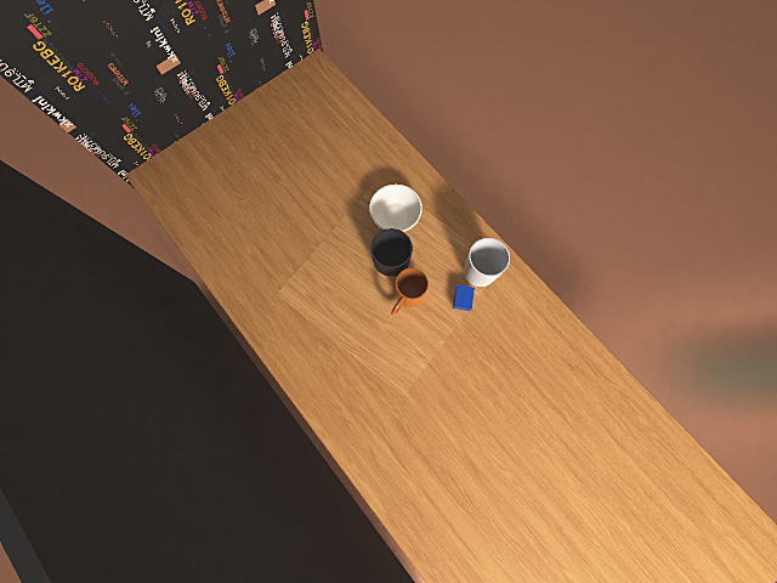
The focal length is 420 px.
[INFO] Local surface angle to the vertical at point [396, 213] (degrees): 90
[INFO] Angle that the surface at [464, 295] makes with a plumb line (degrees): 90
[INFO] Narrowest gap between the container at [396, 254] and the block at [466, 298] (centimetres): 13
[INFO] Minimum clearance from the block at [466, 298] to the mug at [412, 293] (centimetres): 7
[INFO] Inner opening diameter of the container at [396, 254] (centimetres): 9
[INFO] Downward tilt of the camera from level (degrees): 75
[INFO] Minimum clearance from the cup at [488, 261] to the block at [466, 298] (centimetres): 1
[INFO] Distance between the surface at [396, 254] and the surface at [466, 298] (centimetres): 20
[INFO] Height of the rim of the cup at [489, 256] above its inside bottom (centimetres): 10
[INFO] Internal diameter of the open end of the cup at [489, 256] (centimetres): 9
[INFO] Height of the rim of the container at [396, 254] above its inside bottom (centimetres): 7
